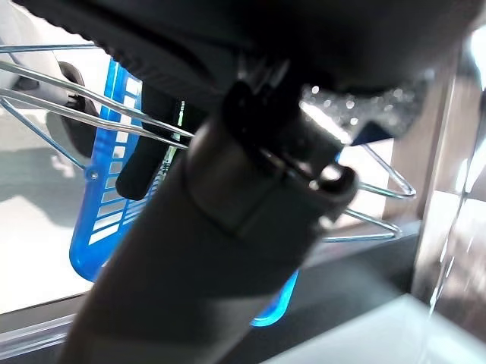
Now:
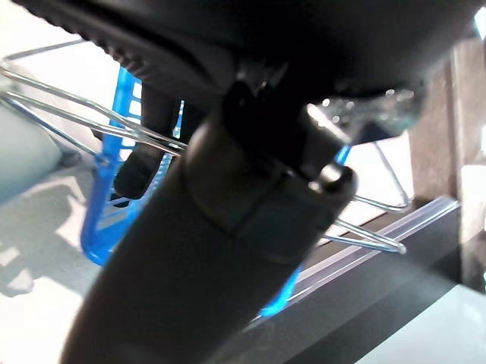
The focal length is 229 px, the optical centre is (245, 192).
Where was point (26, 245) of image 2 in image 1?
out of view
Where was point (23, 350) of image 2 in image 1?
out of view
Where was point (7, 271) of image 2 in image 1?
out of view
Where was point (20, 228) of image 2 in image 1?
out of view
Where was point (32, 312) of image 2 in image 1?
out of view
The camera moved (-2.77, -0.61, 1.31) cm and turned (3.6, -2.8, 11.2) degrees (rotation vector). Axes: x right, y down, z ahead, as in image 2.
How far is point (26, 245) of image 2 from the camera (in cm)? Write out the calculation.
Match in image 1: out of view, so can't triangulate
Depth ≈ 45.2 cm
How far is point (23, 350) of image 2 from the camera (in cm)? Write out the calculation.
Match in image 1: out of view, so can't triangulate
Depth ≈ 46.9 cm
